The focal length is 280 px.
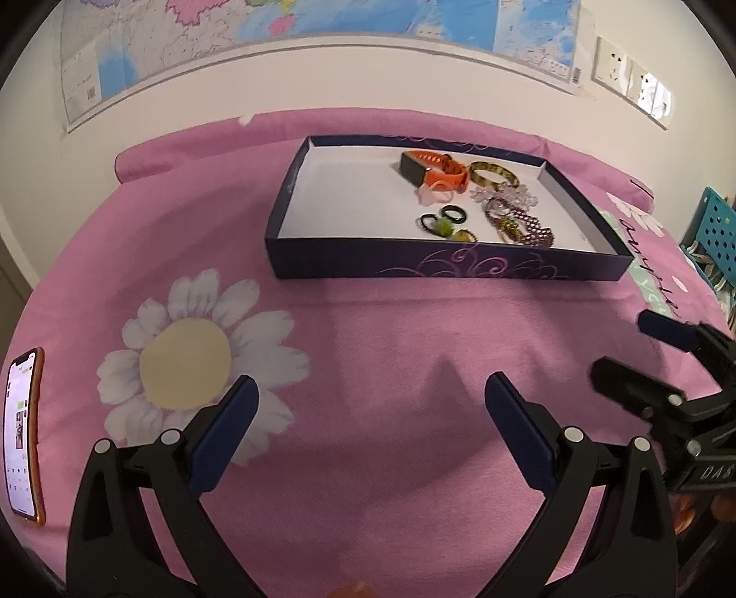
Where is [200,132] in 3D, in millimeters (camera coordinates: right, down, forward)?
(-248, -240, 304)

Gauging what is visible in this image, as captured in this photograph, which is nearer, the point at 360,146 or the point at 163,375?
the point at 163,375

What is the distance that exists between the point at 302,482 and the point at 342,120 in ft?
1.24

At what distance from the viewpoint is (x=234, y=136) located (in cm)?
31.2

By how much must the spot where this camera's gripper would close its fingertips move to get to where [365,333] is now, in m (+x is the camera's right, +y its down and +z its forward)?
(-0.003, -0.015, 0.019)

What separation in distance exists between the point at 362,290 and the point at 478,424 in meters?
0.10

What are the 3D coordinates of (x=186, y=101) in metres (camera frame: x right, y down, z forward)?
(-0.275, -0.292, 0.277)

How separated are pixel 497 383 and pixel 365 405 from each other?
61mm

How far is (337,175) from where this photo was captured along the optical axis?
25.6 cm

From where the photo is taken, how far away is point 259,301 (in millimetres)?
159

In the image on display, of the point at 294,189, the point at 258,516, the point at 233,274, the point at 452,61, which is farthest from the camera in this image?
the point at 452,61

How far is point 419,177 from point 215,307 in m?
0.20

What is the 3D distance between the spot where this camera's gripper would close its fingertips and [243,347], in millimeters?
69

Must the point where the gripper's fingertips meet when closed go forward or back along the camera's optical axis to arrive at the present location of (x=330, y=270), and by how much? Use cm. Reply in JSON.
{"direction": "forward", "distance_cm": 3.7}

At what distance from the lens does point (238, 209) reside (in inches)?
8.57

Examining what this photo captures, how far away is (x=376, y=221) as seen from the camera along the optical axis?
0.21 meters

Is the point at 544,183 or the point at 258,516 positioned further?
the point at 544,183

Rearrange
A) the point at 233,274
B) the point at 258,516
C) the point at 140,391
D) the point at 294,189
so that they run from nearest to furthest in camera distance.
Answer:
the point at 258,516 → the point at 140,391 → the point at 233,274 → the point at 294,189

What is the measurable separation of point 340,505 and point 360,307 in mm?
105

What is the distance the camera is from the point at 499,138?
0.32 metres

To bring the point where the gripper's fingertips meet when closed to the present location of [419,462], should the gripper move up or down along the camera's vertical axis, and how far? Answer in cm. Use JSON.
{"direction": "down", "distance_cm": 3.8}

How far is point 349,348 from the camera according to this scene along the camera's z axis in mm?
143

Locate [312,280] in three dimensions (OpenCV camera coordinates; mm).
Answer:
(-36, -10, 171)

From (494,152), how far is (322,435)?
1.089 feet

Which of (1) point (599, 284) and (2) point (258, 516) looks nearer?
(2) point (258, 516)

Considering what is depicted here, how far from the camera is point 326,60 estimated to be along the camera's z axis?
0.27m

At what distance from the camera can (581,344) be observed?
0.483 ft
